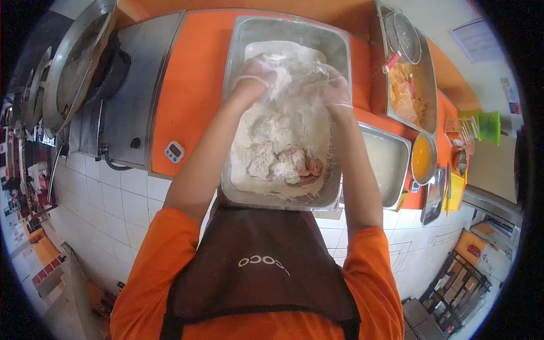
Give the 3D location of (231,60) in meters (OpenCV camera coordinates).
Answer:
(-0.077, -0.269, 0.366)

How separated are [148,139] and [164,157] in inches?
3.74

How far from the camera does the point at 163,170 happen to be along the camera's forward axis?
0.535 m

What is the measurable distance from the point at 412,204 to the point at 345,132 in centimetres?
70.5

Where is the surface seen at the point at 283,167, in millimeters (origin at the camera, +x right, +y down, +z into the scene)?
(60, -5, 486)

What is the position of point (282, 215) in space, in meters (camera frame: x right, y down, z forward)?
(0.049, 0.112, 0.413)

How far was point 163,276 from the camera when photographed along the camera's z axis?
6.78 inches

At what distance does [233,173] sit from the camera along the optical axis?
19.78 inches

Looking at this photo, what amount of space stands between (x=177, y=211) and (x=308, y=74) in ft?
1.285

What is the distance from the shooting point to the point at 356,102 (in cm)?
56.3

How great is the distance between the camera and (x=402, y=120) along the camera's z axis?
0.411 m

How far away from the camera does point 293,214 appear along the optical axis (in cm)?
42.4

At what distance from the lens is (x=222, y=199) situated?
1.397 feet

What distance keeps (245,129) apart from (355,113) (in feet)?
1.389

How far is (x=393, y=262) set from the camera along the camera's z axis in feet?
6.205

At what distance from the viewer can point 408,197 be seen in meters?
0.607

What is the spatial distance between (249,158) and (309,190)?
0.696 ft
